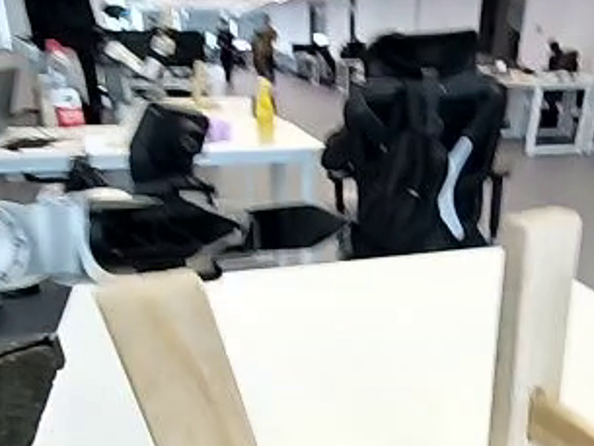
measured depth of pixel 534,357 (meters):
0.264
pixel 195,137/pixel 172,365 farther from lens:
pixel 195,137
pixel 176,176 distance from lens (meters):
0.350
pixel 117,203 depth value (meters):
0.358
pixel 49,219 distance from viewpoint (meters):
0.380
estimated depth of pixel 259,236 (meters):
0.371
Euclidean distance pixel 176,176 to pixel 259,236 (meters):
0.061
